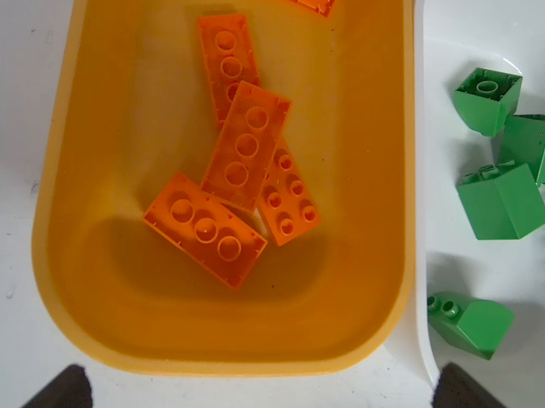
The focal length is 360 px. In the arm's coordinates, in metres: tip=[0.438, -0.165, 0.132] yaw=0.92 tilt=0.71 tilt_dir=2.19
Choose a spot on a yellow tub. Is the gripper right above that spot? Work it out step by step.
Yellow tub: pixel (132, 299)
Spot straight below the gripper: (212, 325)
Offset right in the picture ≈ -0.039 m
Offset up in the picture ≈ 0.009 m
Picture right, in the arm's axes = (cos(yaw), sin(yaw)) = (cos(0.92), sin(0.92)) = (0.606, 0.796)
Picture up, in the arm's axes = (-sin(yaw), cos(yaw)) = (-0.796, 0.606)
Move = offset right × picture right + offset up × picture up = -0.039 × (0.606, 0.796) + 0.009 × (-0.796, 0.606) = (-0.031, -0.026) m
New position = tip + move = (0.438, -0.165) + (-0.031, -0.026) = (0.407, -0.191) m
Length of the move = √((-0.031)² + (-0.026)²) = 0.040 m
Lined up (within 0.02 m)? 0.040 ≥ 0.02, so no
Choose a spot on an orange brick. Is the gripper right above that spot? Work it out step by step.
Orange brick: pixel (185, 215)
Spot straight below the gripper: (212, 325)
Offset right in the picture ≈ -0.014 m
Offset up in the picture ≈ 0.051 m
Picture right, in the arm's axes = (cos(yaw), sin(yaw)) = (cos(0.92), sin(0.92)) = (0.606, 0.796)
Picture up, in the arm's axes = (-sin(yaw), cos(yaw)) = (-0.796, 0.606)
Move = offset right × picture right + offset up × picture up = -0.014 × (0.606, 0.796) + 0.051 × (-0.796, 0.606) = (-0.049, 0.020) m
New position = tip + move = (0.438, -0.165) + (-0.049, 0.020) = (0.389, -0.145) m
Length of the move = √((-0.049)² + 0.020²) = 0.053 m
Lined up (within 0.02 m)? 0.053 ≥ 0.02, so no
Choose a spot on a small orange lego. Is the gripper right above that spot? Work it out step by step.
Small orange lego: pixel (253, 127)
Spot straight below the gripper: (212, 325)
Offset right in the picture ≈ 0.020 m
Offset up in the picture ≈ 0.096 m
Picture right, in the arm's axes = (cos(yaw), sin(yaw)) = (cos(0.92), sin(0.92)) = (0.606, 0.796)
Picture up, in the arm's axes = (-sin(yaw), cos(yaw)) = (-0.796, 0.606)
Move = offset right × picture right + offset up × picture up = 0.020 × (0.606, 0.796) + 0.096 × (-0.796, 0.606) = (-0.064, 0.074) m
New position = tip + move = (0.438, -0.165) + (-0.064, 0.074) = (0.374, -0.091) m
Length of the move = √((-0.064)² + 0.074²) = 0.098 m
Lined up (within 0.02 m)? 0.098 ≥ 0.02, so no
